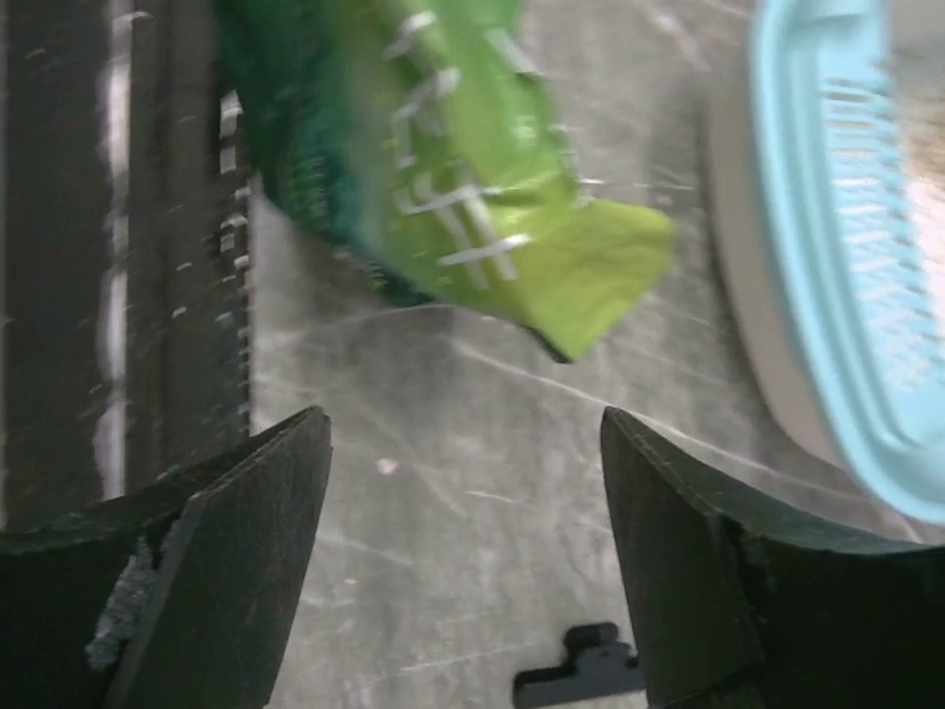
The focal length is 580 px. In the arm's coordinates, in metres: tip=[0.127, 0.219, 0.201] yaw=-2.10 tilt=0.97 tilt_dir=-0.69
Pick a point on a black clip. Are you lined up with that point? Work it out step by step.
Black clip: pixel (601, 668)
Spot straight below the gripper: (401, 408)
Offset right in the picture ≈ 0.120 m
Offset up in the picture ≈ -0.154 m
Picture right, in the arm's axes = (cos(yaw), sin(yaw)) = (cos(-2.10), sin(-2.10)) = (-0.505, -0.863)
Picture up, in the arm's axes = (-sin(yaw), cos(yaw)) = (0.863, -0.505)
Move = offset right × picture right + offset up × picture up = 0.120 × (-0.505, -0.863) + (-0.154) × (0.863, -0.505) = (-0.194, -0.026) m
New position = tip + move = (0.127, 0.219) + (-0.194, -0.026) = (-0.067, 0.193) m
Distance to move = √((-0.194)² + (-0.026)²) = 0.196 m
Lined up (within 0.02 m)? 0.196 ≥ 0.02, so no
